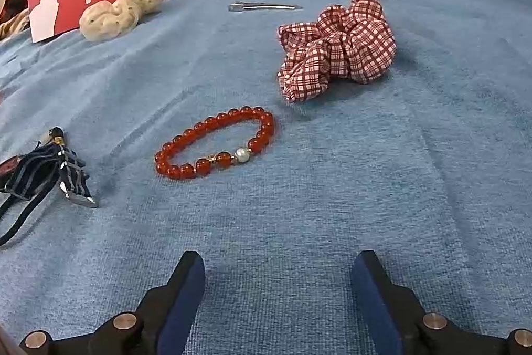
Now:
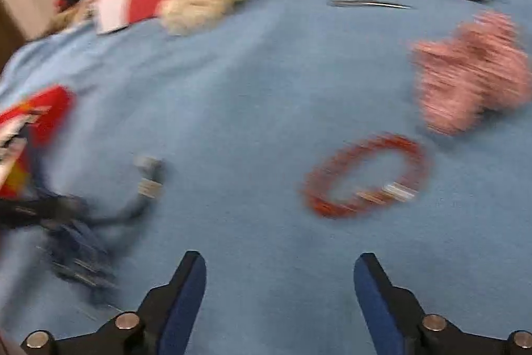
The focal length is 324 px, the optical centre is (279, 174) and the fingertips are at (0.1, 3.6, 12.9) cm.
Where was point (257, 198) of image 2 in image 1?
[120, 167]
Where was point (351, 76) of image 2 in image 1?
[227, 65]
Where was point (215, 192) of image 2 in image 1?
[89, 165]
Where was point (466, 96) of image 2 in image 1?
[319, 65]
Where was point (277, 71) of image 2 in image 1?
[165, 65]
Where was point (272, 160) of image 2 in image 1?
[140, 136]
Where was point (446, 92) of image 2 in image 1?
[302, 63]
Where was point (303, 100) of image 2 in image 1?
[180, 86]
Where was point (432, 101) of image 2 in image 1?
[289, 73]
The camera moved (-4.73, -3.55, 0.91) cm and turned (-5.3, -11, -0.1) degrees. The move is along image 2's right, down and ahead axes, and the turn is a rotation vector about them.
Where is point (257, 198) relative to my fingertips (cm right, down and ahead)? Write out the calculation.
Same point in image 1: (120, 167)
Lens distortion: too large to triangulate
Depth by eye ≈ 18.4 cm
Right of the camera = (x - centre x) * depth / focal length = (257 - 279) * 18.4 / 324 = -1.2 cm
Down from the camera = (y - centre y) * depth / focal length = (198 - 174) * 18.4 / 324 = 1.4 cm
Offset = (right, down, depth) - fingertips = (-1.2, 1.4, 18.4) - (0.1, 3.6, 12.9) = (-1.3, -2.2, 5.5) cm
If I closed now, would that point be between the fingertips? no
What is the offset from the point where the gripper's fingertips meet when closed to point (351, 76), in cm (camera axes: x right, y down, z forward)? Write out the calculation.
Same point in image 1: (227, 65)
Lens distortion: too large to triangulate
Depth by eye ≈ 22.5 cm
Right of the camera ≈ 5.3 cm
Down from the camera ≈ -7.1 cm
Offset = (right, down, depth) - fingertips = (5.3, -7.1, 22.5) - (0.1, 3.6, 12.9) = (5.2, -10.7, 9.6) cm
If I closed now, would that point be between the fingertips? no
